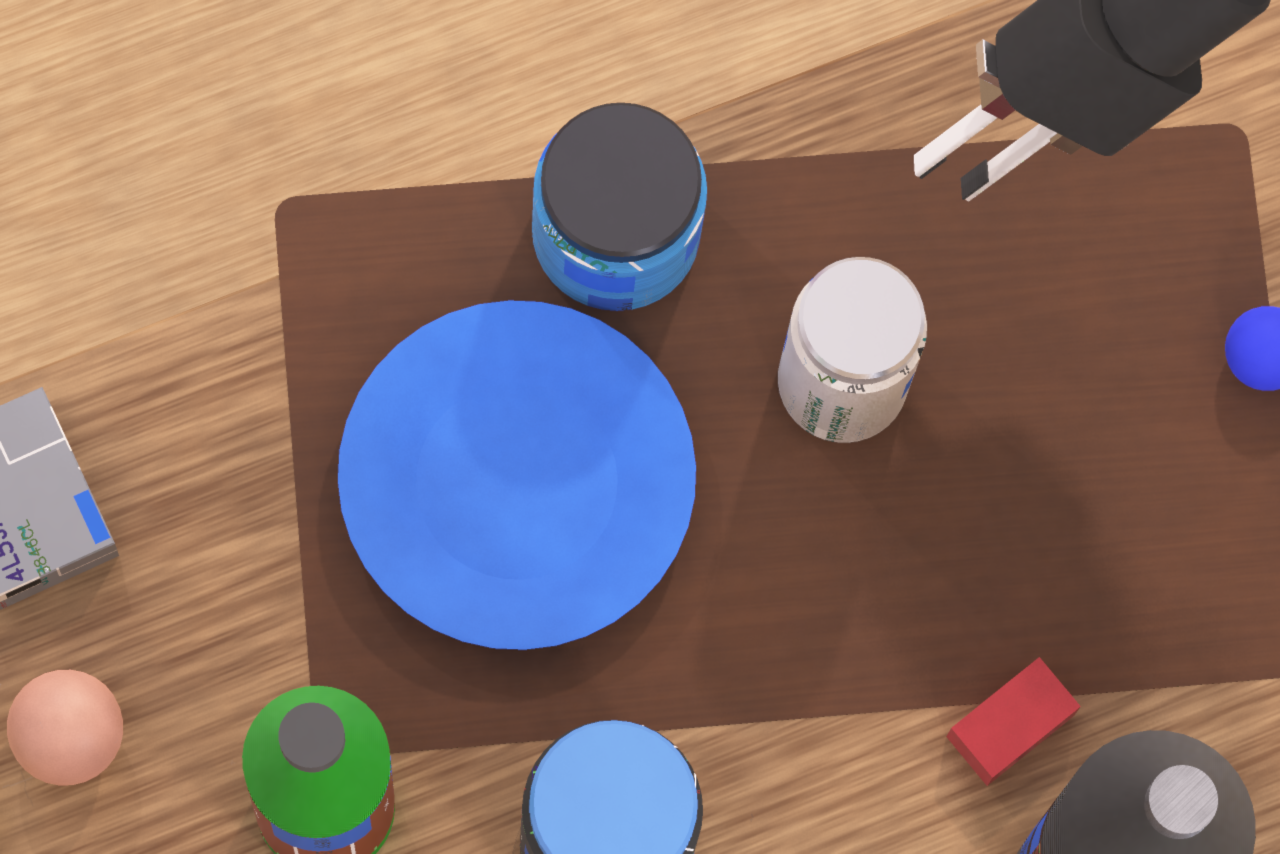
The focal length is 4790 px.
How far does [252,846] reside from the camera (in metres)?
2.368

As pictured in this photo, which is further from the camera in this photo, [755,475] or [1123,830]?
[755,475]

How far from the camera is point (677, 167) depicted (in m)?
2.354

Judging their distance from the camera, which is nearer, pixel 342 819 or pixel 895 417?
pixel 342 819

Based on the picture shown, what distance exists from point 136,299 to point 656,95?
38.8 centimetres

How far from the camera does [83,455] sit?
2.411 meters

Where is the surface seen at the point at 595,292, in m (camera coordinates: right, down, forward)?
(-0.022, -0.067, 2.402)

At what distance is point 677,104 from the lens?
131.30 inches

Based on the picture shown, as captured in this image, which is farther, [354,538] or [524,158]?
[524,158]

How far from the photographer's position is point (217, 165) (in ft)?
10.871

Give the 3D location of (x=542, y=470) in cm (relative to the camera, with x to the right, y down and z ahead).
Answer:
(-4.9, 2.2, 241.2)

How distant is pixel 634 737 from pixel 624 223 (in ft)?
0.876

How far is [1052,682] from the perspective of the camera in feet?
7.786

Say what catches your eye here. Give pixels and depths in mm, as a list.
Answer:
- ball (65, 727): 2322 mm

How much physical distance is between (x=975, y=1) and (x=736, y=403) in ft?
3.257

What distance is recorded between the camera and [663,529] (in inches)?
94.26

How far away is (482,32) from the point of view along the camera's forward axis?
10.966 feet

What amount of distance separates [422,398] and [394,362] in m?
0.024
